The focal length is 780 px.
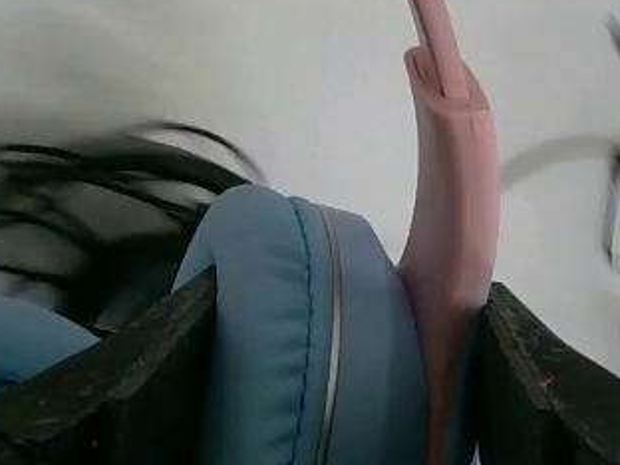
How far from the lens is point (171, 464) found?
0.342 ft

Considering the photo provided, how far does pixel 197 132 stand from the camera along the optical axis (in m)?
0.309

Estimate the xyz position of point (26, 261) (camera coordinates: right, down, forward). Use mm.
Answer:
(-90, 9, 259)

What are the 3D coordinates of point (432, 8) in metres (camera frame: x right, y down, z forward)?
(0.018, -0.033, 0.114)

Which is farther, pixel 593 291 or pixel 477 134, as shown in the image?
pixel 593 291

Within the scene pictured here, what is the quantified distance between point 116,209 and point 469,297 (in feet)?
0.533

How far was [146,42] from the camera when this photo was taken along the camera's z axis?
28.6cm

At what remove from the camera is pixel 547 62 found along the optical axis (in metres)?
0.418

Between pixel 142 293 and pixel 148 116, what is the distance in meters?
0.070

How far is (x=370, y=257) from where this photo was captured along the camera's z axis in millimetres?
135

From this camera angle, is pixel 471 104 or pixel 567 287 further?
pixel 567 287

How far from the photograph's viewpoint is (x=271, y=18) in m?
0.312

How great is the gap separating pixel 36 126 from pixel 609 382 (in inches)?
9.05

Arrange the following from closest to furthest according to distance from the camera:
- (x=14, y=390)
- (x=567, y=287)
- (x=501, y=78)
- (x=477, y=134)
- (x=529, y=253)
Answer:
(x=14, y=390) < (x=477, y=134) < (x=501, y=78) < (x=529, y=253) < (x=567, y=287)

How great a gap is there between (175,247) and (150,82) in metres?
0.068

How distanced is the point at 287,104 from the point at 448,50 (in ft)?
0.711

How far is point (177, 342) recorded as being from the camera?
4.28 inches

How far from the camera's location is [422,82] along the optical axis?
0.395ft

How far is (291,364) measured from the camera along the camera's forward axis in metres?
0.120

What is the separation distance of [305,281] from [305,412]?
0.072 feet

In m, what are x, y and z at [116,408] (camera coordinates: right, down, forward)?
(-0.020, 0.019, 0.086)

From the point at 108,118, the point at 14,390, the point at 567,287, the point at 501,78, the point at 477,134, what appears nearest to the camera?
the point at 14,390

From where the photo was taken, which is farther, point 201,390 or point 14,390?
point 201,390
